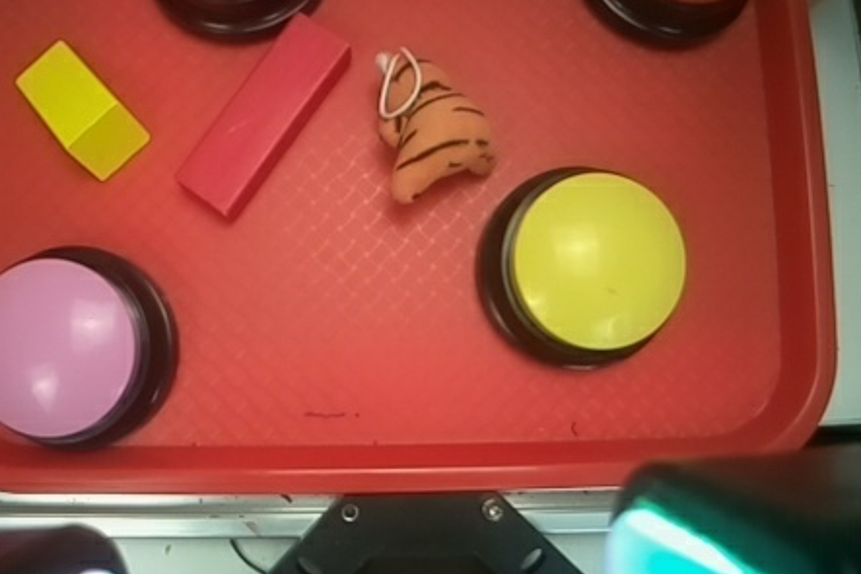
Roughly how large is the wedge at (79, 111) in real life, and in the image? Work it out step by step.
Real size ≈ 6.1 cm
Endpoints: (33, 61), (125, 162)
Size in the image = √((125 - 33)² + (162 - 61)²) = 137 px
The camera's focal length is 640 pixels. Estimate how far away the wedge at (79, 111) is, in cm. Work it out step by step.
Depth = focal length · real size / size in the image = 640 · 6.1 / 137 = 28.5 cm
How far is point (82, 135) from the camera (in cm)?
25.8
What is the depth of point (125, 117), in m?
0.267
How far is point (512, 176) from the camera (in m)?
0.286
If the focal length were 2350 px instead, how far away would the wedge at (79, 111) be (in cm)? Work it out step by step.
Depth = focal length · real size / size in the image = 2350 · 6.1 / 137 = 104.6 cm
